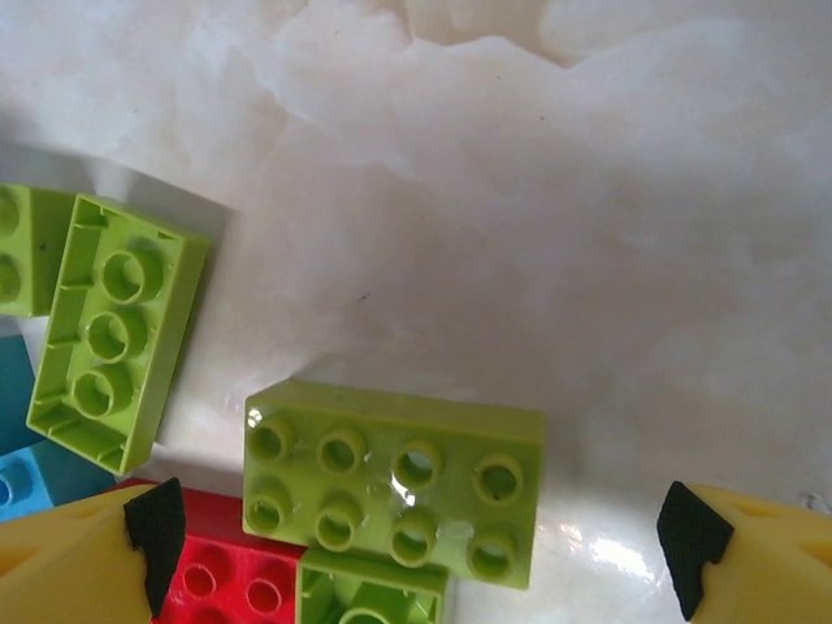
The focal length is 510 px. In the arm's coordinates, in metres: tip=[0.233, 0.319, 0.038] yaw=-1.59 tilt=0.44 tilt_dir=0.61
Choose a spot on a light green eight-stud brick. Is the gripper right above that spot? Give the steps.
Light green eight-stud brick: pixel (390, 480)
Spot straight below the gripper: (432, 487)
Offset right in the picture ≈ -0.009 m
Offset up in the picture ≈ 0.000 m
Picture right, in the arm's axes = (cos(yaw), sin(yaw)) = (cos(-1.59), sin(-1.59)) = (-0.019, -1.000)
Picture up, in the arm's axes = (-sin(yaw), cos(yaw)) = (1.000, -0.019)
Move = offset right × picture right + offset up × picture up = -0.009 × (-0.019, -1.000) + 0.000 × (1.000, -0.019) = (0.000, 0.009) m
Target = tip + move = (0.233, 0.319) + (0.000, 0.009) = (0.233, 0.328) m
Length of the move = √(0.000² + 0.009²) = 0.009 m
Lined up (within 0.02 m)? 0.009 < 0.02, so yes
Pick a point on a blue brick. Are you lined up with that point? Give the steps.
Blue brick: pixel (20, 481)
Spot straight below the gripper: (432, 487)
Offset right in the picture ≈ -0.106 m
Offset up in the picture ≈ -0.010 m
Picture right, in the arm's axes = (cos(yaw), sin(yaw)) = (cos(-1.59), sin(-1.59)) = (-0.019, -1.000)
Picture up, in the arm's axes = (-sin(yaw), cos(yaw)) = (1.000, -0.019)
Move = offset right × picture right + offset up × picture up = -0.106 × (-0.019, -1.000) + (-0.010) × (1.000, -0.019) = (-0.008, 0.106) m
Target = tip + move = (0.233, 0.319) + (-0.008, 0.106) = (0.225, 0.425) m
Length of the move = √((-0.008)² + 0.106²) = 0.106 m
Lined up (within 0.02 m)? 0.106 ≥ 0.02, so no
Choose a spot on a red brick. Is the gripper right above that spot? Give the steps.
Red brick: pixel (241, 585)
Spot straight below the gripper: (432, 487)
Offset right in the picture ≈ -0.045 m
Offset up in the picture ≈ -0.030 m
Picture right, in the arm's axes = (cos(yaw), sin(yaw)) = (cos(-1.59), sin(-1.59)) = (-0.019, -1.000)
Picture up, in the arm's axes = (-sin(yaw), cos(yaw)) = (1.000, -0.019)
Move = offset right × picture right + offset up × picture up = -0.045 × (-0.019, -1.000) + (-0.030) × (1.000, -0.019) = (-0.029, 0.046) m
Target = tip + move = (0.233, 0.319) + (-0.029, 0.046) = (0.204, 0.365) m
Length of the move = √((-0.029)² + 0.046²) = 0.054 m
Lined up (within 0.02 m)? 0.054 ≥ 0.02, so no
